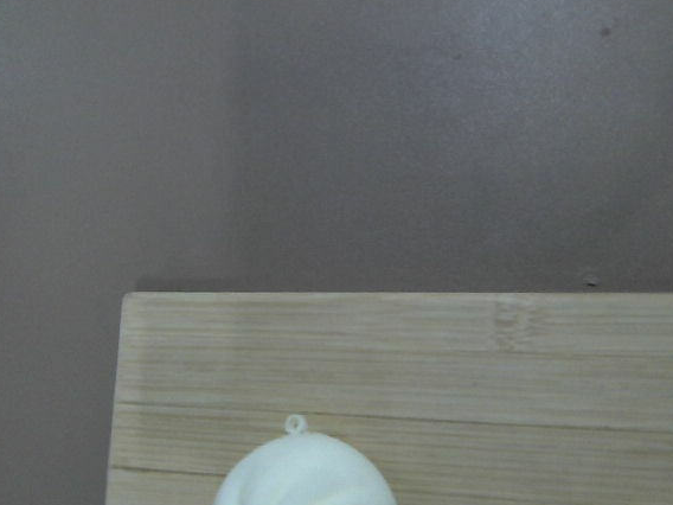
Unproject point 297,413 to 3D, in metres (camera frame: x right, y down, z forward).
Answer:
(-0.013, 0.055, 0.189)

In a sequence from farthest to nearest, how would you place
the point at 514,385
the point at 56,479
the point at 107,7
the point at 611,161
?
the point at 107,7, the point at 56,479, the point at 611,161, the point at 514,385

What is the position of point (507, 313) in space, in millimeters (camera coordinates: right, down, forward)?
(57, 20, 182)

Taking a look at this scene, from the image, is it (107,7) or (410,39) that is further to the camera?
(107,7)

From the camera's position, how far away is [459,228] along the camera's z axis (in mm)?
207

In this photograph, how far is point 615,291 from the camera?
0.193 m

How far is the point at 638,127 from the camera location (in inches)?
7.89

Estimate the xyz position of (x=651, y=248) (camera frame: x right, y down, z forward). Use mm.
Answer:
(110, -1, 193)

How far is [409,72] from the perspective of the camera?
219 millimetres

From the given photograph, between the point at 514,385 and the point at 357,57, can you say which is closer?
the point at 514,385

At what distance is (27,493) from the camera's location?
0.222 metres

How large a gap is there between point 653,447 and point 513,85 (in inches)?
5.26

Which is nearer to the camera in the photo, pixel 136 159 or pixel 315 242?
pixel 315 242

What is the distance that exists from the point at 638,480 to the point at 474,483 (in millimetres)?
48

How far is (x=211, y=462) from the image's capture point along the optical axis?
0.192 m

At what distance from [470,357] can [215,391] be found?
90 mm

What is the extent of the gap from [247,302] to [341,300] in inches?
1.38

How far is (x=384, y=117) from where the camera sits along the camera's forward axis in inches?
8.60

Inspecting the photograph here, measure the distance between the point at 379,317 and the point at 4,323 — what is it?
0.166 metres

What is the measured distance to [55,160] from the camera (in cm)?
24.3

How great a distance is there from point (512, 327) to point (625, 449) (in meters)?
0.049

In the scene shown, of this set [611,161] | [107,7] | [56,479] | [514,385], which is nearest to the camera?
[514,385]

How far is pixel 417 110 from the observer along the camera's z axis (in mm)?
216
